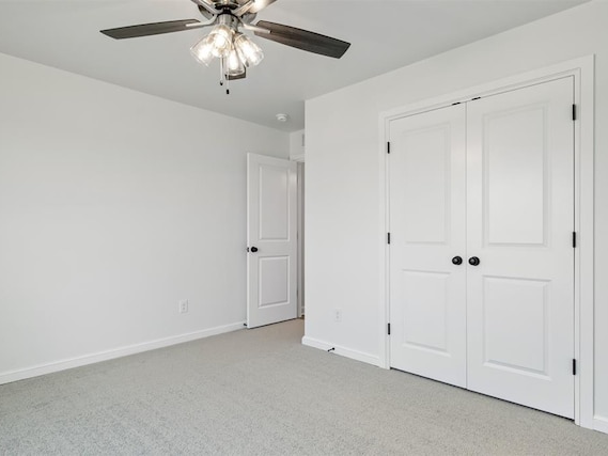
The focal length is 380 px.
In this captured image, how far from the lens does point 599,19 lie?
2.08 metres

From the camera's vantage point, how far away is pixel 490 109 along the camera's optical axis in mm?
2481

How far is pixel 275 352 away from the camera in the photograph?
11.1 ft

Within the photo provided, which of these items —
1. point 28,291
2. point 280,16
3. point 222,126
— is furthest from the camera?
point 222,126

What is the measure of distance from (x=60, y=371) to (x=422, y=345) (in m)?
2.78

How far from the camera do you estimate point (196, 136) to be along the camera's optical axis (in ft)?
12.7

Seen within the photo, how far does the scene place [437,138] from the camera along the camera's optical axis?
2.74 meters

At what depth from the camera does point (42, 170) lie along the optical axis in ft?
9.46

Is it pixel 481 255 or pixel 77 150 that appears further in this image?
pixel 77 150

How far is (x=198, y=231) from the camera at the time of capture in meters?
3.88

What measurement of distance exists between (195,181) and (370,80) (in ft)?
6.40

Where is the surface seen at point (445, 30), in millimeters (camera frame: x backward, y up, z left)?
(-2401, 1245, -888)

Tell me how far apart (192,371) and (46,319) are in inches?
46.6

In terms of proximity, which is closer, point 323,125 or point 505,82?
point 505,82

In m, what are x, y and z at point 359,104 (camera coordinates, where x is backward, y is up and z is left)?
(-3.22, 1.05, -0.47)

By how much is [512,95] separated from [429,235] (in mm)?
1042

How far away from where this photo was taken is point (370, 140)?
10.3ft

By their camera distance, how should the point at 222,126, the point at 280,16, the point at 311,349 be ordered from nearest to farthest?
the point at 280,16, the point at 311,349, the point at 222,126

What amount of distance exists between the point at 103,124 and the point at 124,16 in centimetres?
125

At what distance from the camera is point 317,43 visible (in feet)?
5.56

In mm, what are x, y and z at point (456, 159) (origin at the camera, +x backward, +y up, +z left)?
(-2630, 472, -1054)

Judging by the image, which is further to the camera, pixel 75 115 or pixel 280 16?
pixel 75 115

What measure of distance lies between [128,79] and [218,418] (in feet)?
8.87
